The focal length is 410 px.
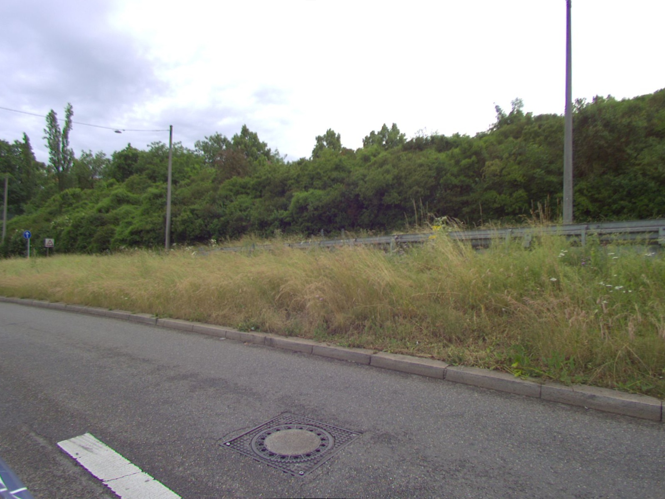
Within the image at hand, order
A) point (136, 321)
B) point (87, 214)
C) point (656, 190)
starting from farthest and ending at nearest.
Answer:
point (87, 214), point (656, 190), point (136, 321)

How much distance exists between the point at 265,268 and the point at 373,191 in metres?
17.6

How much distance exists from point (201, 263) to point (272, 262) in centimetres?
314

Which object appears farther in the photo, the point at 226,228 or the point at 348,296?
the point at 226,228

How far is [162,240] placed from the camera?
38.2 meters

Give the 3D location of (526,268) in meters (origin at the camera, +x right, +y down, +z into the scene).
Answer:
(3.01, 0.28, 6.61)

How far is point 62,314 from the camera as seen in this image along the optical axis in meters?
10.6

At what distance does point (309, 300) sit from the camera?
286 inches

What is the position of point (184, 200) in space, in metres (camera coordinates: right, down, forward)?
(-15.33, -4.90, 42.28)

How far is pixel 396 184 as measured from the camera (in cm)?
2623

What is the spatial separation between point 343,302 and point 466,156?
2011 cm

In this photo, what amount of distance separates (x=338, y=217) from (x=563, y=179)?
13.5 metres

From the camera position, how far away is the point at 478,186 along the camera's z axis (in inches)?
920

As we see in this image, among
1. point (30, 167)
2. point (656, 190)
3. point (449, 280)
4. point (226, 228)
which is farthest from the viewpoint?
point (30, 167)

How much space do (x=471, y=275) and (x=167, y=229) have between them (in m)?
33.4

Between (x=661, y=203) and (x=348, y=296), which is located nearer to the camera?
(x=348, y=296)

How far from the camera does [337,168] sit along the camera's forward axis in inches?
1350

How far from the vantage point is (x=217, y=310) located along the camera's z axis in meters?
8.33

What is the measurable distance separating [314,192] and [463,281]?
24931 millimetres

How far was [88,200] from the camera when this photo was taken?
53187 millimetres

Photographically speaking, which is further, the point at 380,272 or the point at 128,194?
the point at 128,194

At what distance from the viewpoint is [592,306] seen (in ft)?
17.2

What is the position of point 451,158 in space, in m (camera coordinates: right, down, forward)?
(8.14, -6.06, 28.77)
